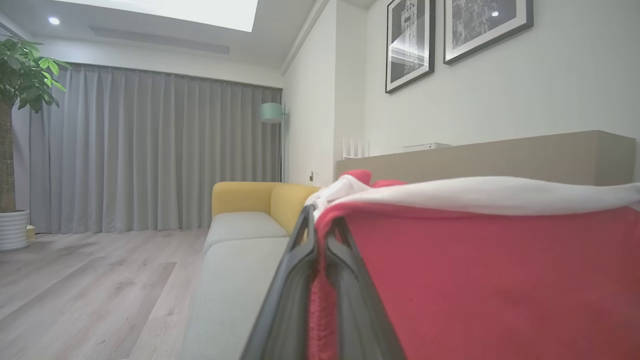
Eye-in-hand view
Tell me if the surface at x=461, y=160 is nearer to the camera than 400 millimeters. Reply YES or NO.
NO

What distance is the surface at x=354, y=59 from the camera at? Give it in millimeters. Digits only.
2052

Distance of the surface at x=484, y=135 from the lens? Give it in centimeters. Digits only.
112.2

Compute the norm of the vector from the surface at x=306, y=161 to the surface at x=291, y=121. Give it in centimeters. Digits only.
88.3

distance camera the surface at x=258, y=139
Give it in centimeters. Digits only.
377.9

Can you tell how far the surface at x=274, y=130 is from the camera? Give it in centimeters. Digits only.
386.9

